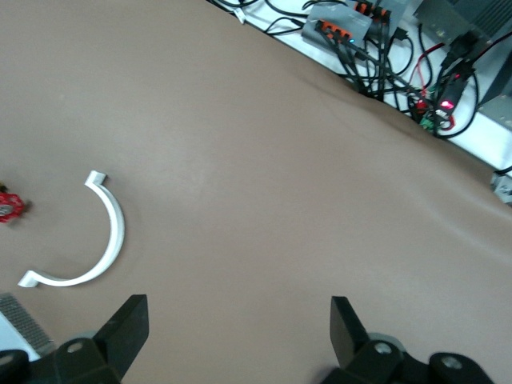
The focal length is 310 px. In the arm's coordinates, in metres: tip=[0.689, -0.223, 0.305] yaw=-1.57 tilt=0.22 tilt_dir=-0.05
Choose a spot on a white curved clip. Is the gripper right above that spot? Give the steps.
White curved clip: pixel (117, 233)
Where the gripper would land: (250, 263)
Error right in the picture ~ -0.197 m
Error up in the picture ~ 0.049 m
Picture right, in the arm's axes = (cos(yaw), sin(yaw)) = (cos(-1.57), sin(-1.57)) = (0.001, -1.000)
Picture up, in the arm's axes = (-sin(yaw), cos(yaw)) = (1.000, 0.001)
Move = error right * picture right + error up * picture up = -0.197 * (0.001, -1.000) + 0.049 * (1.000, 0.001) = (0.049, 0.197) m
Goal = tip + move = (0.689, -0.223) + (0.049, 0.197) = (0.738, -0.026) m
Length of the move = sqrt(0.049**2 + 0.197**2) = 0.203 m
Lined up (within 0.02 m)? 0.203 >= 0.02, so no
